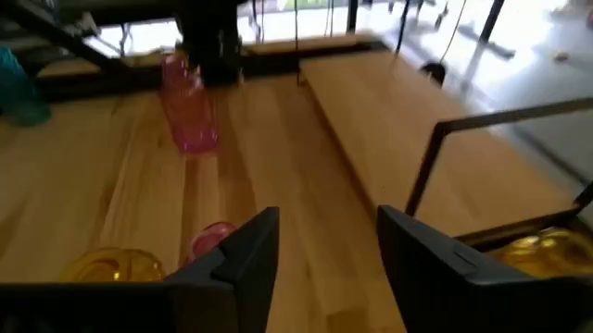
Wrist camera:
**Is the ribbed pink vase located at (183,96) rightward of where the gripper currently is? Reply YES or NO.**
NO.

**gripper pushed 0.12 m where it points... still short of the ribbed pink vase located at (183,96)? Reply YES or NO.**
YES.

